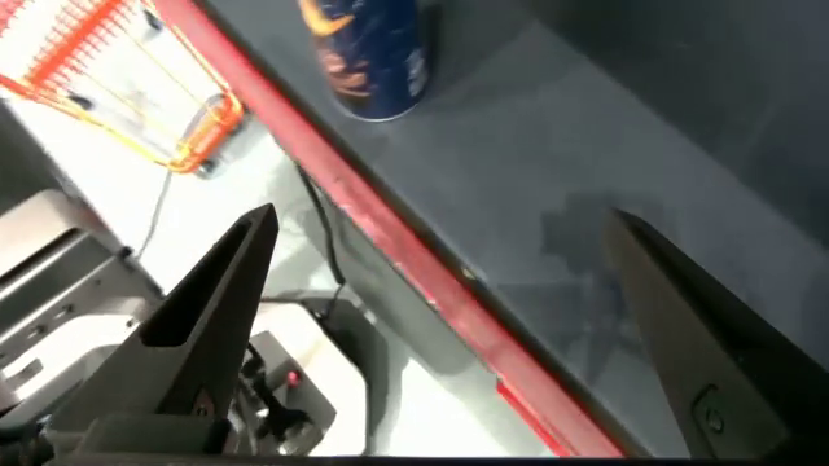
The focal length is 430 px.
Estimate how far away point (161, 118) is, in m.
1.269
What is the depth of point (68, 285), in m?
0.387
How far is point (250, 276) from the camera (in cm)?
10.3
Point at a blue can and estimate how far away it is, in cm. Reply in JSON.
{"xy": [364, 30], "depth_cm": 19.0}
